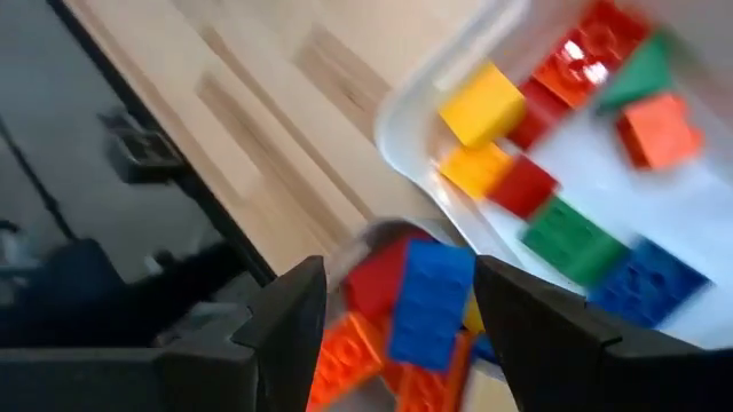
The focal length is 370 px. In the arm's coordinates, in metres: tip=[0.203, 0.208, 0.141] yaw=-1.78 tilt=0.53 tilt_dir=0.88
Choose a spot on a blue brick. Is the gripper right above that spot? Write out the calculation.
Blue brick: pixel (432, 302)
Spot straight below the gripper: (495, 214)
Gap right in the image ≈ -0.015 m
Gap up in the image ≈ -0.034 m
Image right, in the arm's axes = (cos(yaw), sin(yaw)) = (cos(-1.78), sin(-1.78)) = (-0.208, -0.978)
Image up, in the arm's axes = (-sin(yaw), cos(yaw)) = (0.978, -0.208)
Move = gap right × image right + gap up × image up = -0.015 × (-0.208, -0.978) + (-0.034) × (0.978, -0.208) = (-0.030, 0.022) m
New position = tip + move = (0.203, 0.208) + (-0.030, 0.022) = (0.173, 0.230) m
Length of the move = √((-0.030)² + 0.022²) = 0.037 m
Lined up (within 0.02 m)? 0.037 ≥ 0.02, so no
